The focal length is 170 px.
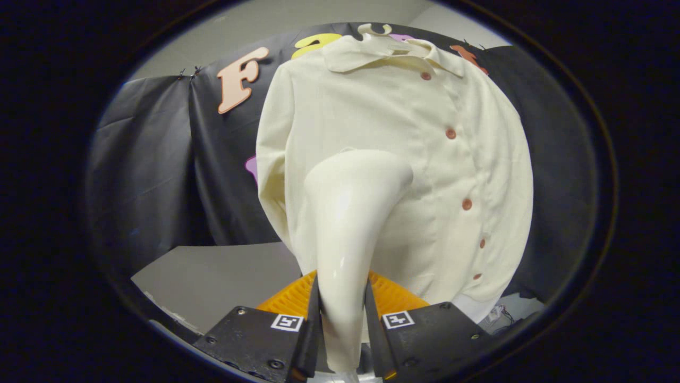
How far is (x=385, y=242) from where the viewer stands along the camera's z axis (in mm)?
189

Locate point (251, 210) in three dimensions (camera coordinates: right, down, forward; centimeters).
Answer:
(-35.0, 5.1, 59.0)

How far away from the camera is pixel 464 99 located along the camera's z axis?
0.165 m

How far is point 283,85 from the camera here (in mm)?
178

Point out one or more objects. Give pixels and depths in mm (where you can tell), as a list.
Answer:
- hanger hook [373, 36]
- black cloth [159, 159]
- button [450, 133]: 173 mm
- pale counter [212, 277]
- shirt [430, 170]: 180 mm
- steamer [347, 223]: 118 mm

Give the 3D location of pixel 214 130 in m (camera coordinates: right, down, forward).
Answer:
(-0.502, -0.301, 0.485)

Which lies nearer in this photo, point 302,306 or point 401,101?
point 302,306

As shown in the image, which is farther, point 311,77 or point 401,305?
point 311,77

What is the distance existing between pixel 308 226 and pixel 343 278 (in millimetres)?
99

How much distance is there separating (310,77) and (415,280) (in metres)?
0.336

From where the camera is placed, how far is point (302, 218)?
0.192 m

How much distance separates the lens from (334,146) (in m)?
0.180

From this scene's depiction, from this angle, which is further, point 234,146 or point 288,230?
point 234,146

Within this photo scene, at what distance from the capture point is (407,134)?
17.6 centimetres

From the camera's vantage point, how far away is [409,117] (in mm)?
172

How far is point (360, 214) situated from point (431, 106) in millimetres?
181

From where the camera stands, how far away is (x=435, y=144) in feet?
0.577

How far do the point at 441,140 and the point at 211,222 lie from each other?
807 mm
